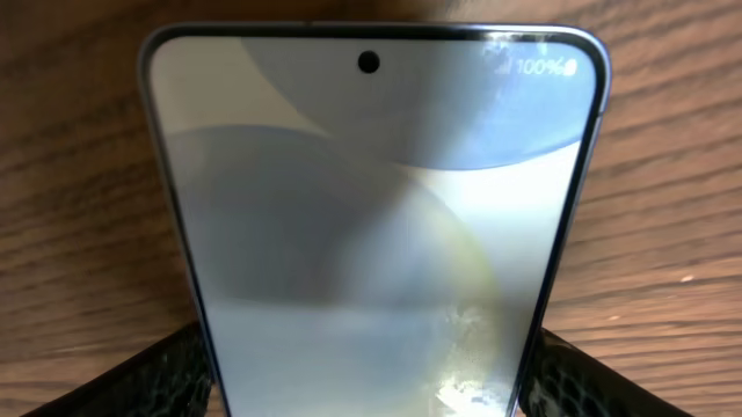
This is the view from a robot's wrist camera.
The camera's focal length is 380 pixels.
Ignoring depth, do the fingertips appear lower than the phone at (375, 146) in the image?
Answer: Yes.
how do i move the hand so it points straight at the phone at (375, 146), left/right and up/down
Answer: Adjust 1 millimeter to the right and 53 millimeters up.
